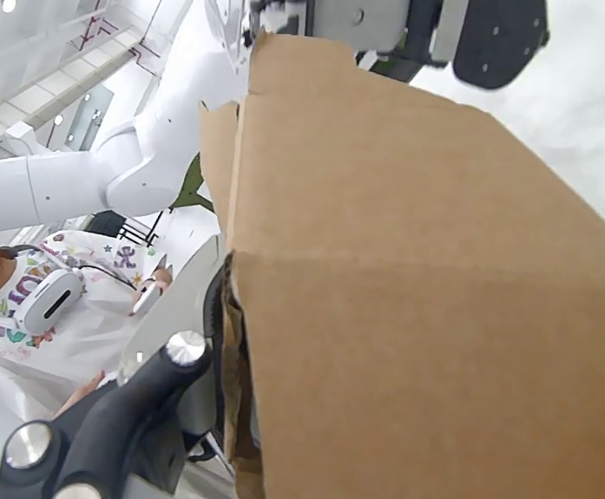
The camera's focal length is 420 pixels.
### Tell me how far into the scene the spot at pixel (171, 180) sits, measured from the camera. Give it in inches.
19.3 in

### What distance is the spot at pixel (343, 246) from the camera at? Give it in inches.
3.0 in

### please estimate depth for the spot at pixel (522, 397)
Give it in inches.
2.7 in

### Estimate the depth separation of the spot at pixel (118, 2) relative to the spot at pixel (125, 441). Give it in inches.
237.2 in

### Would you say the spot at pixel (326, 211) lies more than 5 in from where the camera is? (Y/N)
N

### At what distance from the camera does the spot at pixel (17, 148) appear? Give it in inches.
194.6 in

